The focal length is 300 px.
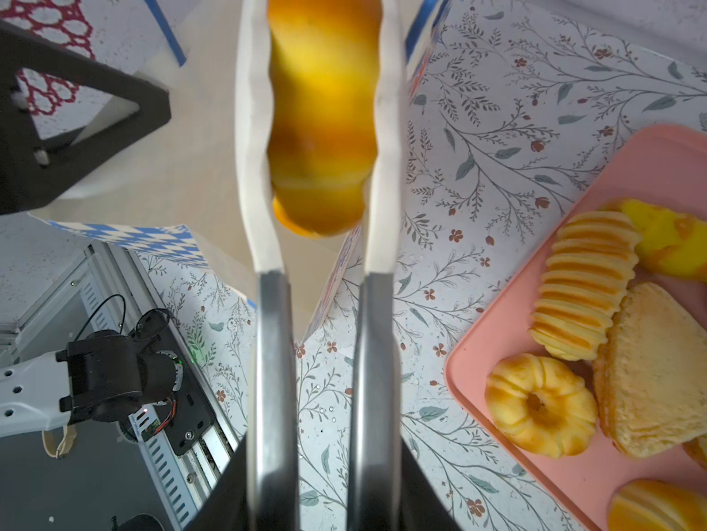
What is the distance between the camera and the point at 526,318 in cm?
35.6

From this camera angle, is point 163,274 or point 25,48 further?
point 163,274

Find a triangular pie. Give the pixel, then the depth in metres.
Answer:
[664,367], 0.287 metres

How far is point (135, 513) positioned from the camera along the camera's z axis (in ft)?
1.255

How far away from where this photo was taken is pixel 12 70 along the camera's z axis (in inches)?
3.83

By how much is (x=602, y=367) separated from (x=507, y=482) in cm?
14.2

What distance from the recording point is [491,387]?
1.064 feet

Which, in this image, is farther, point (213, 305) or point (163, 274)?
point (163, 274)

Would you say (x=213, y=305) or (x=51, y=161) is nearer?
(x=51, y=161)

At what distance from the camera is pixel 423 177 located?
42.7 cm

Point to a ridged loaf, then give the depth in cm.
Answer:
[586,284], 30.7 cm

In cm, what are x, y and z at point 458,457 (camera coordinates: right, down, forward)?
(11.1, 19.4, 33.9)

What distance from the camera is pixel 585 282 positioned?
1.008 ft

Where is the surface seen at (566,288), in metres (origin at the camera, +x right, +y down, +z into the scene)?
(0.205, 0.021, 0.312)

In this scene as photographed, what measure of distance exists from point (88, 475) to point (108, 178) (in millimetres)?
502

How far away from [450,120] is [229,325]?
428 mm

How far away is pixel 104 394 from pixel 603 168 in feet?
2.038

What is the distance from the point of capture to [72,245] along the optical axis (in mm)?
505

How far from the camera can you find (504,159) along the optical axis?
0.410 meters
